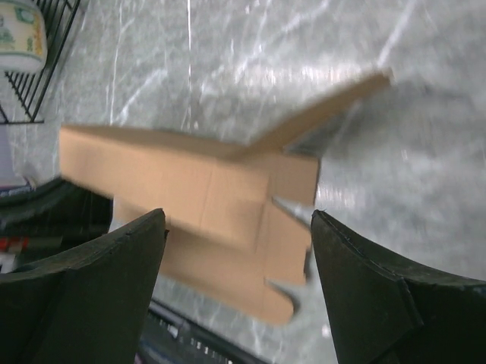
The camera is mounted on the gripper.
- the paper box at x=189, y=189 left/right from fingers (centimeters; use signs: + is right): -3.4
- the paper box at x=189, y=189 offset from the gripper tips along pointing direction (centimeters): 4.2
